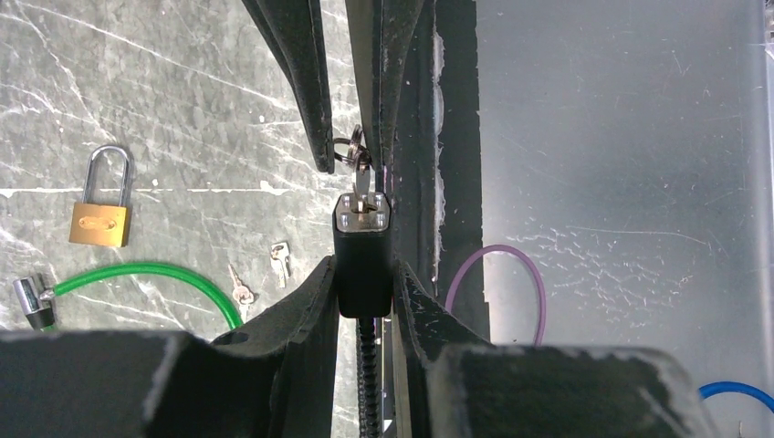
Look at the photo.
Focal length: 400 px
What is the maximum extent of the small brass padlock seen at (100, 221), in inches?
I'd say 4.6 in.
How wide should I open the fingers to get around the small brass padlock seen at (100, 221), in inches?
2.0 in wide.
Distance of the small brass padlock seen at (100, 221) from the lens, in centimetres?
Roughly 43.2 cm.
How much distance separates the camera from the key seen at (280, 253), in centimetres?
Depth: 45.7 cm.
